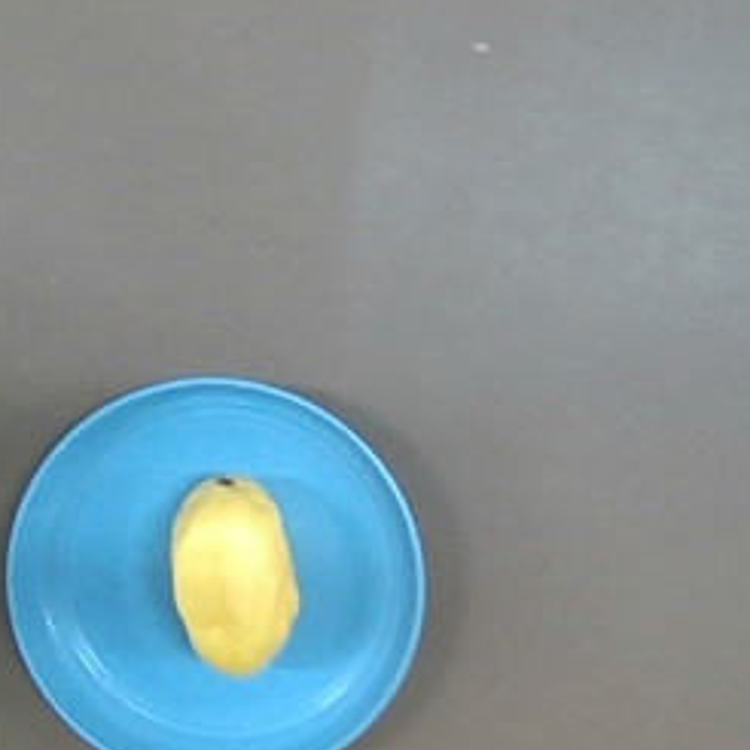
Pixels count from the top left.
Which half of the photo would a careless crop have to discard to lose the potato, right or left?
Left.

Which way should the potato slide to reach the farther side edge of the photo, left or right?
Right.

